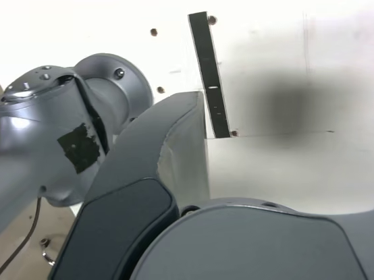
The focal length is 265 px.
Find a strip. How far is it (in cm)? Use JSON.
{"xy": [209, 71], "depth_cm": 29.2}
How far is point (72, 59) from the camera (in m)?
0.32
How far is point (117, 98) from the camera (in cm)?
28.7
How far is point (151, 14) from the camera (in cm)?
27.3
